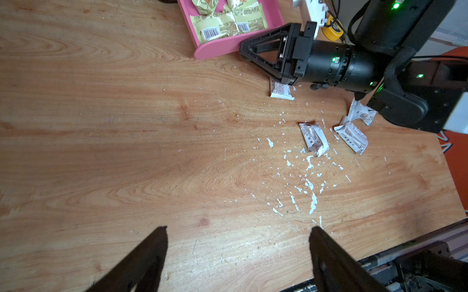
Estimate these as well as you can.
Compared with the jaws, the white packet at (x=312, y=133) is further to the right in the image.
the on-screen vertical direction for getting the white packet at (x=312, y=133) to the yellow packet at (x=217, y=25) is up
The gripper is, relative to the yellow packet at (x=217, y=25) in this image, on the right.
